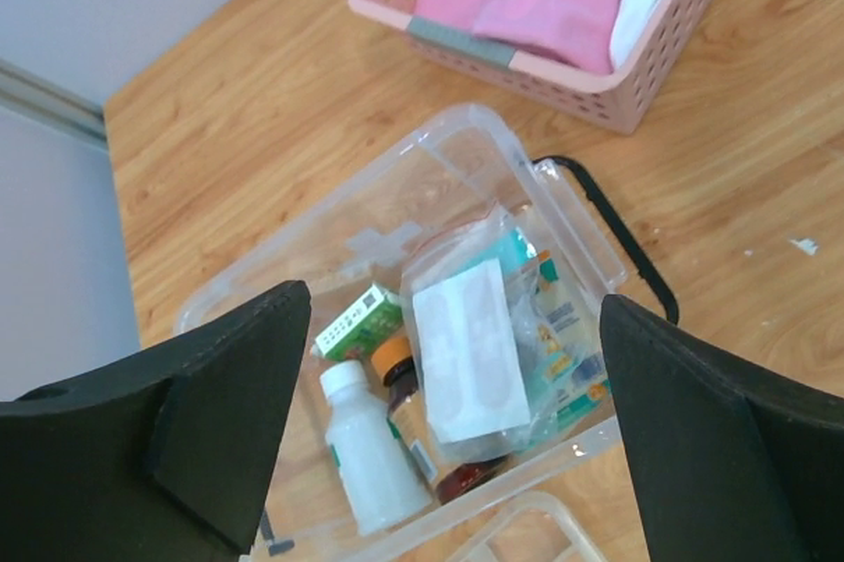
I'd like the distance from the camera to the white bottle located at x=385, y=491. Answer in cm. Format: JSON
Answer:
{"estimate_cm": 30.8}
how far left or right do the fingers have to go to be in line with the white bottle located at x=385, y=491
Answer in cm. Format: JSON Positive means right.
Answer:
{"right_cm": -3.9}
